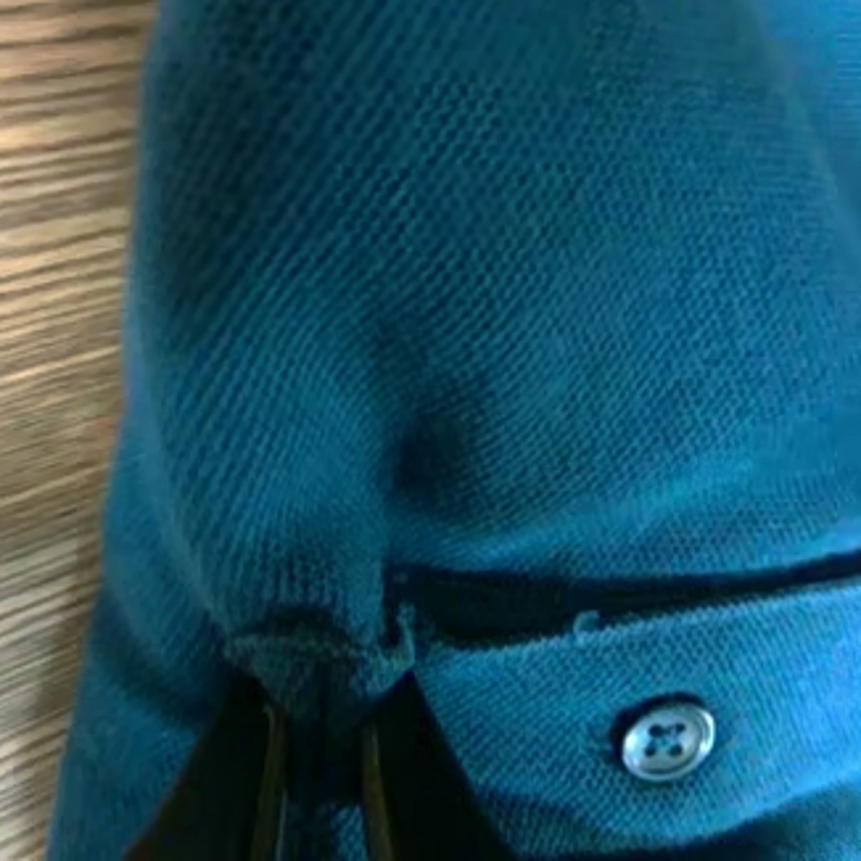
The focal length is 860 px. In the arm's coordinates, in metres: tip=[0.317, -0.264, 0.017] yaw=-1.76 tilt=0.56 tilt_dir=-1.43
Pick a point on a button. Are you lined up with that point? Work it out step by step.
Button: at (666, 740)
Going straight down, the gripper lands at: (211, 571)
Error right in the image ≈ 0.035 m
Error up in the image ≈ -0.010 m
Image right, in the arm's axes = (cos(yaw), sin(yaw)) = (cos(-1.76), sin(-1.76)) = (-0.188, -0.982)
Image up, in the arm's axes = (-sin(yaw), cos(yaw)) = (0.982, -0.188)
Move = error right * image right + error up * image up = 0.035 * (-0.188, -0.982) + (-0.010) * (0.982, -0.188) = (-0.016, -0.032) m
New position = tip + move = (0.317, -0.264) + (-0.016, -0.032) = (0.301, -0.296) m
Distance to move = sqrt((-0.016)^2 + (-0.032)^2) = 0.036 m
Lined up (within 0.02 m)? 0.036 >= 0.02, so no
